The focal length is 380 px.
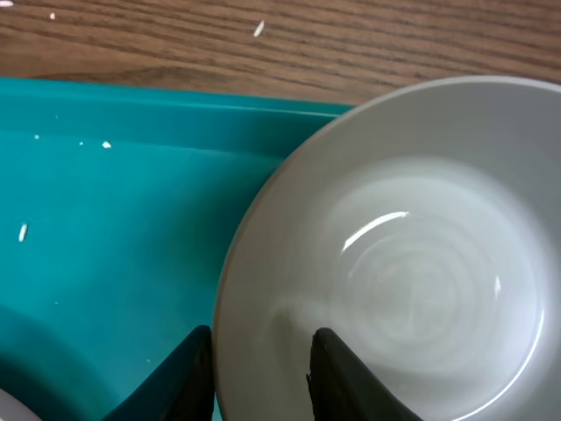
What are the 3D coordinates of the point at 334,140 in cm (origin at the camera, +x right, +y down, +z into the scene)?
(1.4, -1.8, 9.8)

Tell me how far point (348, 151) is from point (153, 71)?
79 mm

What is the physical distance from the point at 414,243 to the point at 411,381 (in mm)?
44

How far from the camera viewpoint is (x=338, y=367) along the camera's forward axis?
72 millimetres

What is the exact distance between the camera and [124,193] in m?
0.131

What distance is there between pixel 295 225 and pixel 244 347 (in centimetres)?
3.6

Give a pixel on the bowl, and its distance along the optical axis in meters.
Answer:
(418, 257), 0.120 meters

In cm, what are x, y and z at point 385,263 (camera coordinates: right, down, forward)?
(3.2, 1.7, 12.0)

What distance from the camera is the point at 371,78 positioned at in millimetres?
135

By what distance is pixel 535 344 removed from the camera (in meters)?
0.119

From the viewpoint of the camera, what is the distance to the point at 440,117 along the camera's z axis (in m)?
0.098

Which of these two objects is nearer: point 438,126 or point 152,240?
point 438,126

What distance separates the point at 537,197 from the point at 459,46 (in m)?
0.060

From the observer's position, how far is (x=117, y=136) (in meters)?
0.130

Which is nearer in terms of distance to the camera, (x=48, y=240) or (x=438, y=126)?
(x=438, y=126)

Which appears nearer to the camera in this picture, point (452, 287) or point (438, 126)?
point (438, 126)

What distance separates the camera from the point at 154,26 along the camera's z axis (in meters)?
0.134

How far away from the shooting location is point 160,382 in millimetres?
65
